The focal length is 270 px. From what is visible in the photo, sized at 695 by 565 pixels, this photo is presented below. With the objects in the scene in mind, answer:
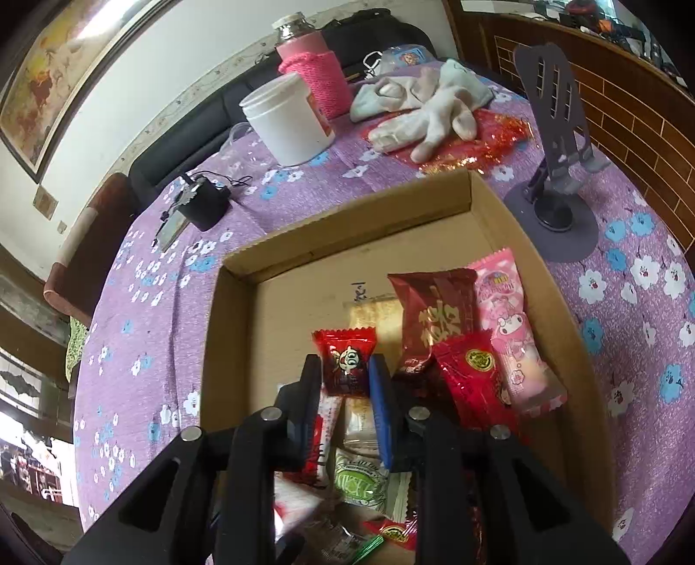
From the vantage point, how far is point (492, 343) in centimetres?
11.4

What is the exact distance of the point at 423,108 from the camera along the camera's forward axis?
22.1cm

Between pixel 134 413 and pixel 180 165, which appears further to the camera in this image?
pixel 180 165

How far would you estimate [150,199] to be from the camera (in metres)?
1.22

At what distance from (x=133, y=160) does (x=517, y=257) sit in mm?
2057

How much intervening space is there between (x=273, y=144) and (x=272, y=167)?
0.146ft

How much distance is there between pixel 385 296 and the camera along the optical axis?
0.557 ft

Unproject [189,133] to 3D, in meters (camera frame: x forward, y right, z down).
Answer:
(1.050, -0.829, -0.842)

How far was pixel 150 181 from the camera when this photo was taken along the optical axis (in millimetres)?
1176

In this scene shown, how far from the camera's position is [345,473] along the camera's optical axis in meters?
0.11

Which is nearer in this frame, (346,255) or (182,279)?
(346,255)

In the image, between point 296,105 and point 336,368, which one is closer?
point 336,368

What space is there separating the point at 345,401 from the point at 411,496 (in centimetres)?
6.6

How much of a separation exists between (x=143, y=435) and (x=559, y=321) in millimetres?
368

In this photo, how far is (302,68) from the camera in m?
0.27

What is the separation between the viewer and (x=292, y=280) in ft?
0.69

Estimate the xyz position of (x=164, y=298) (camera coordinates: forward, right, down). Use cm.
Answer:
(28.2, -22.9, 0.8)

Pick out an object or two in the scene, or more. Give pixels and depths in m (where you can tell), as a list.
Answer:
- pink packet (513, 330): 0.111 m
- dark red packet (435, 313): 0.119 m
- phone stand (556, 131)
